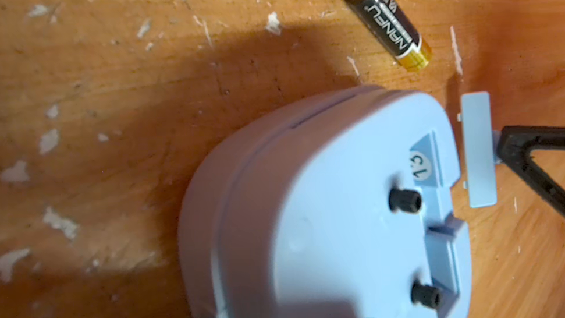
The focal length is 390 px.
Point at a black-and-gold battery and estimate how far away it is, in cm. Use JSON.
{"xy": [391, 31], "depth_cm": 15.8}
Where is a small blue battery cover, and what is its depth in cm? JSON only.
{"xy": [479, 150], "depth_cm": 21.7}
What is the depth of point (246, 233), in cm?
8.3
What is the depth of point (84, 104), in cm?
8.8
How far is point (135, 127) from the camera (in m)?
0.10
